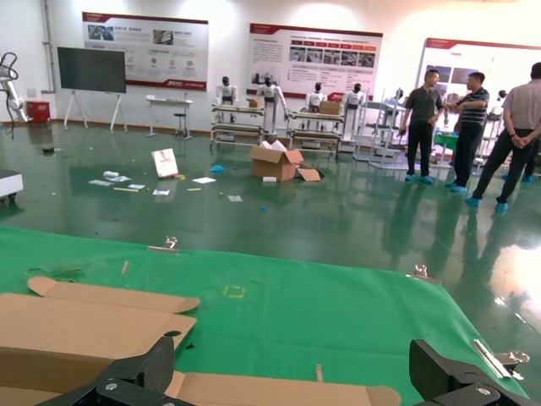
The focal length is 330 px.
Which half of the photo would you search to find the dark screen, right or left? Left
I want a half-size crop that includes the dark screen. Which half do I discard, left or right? Right
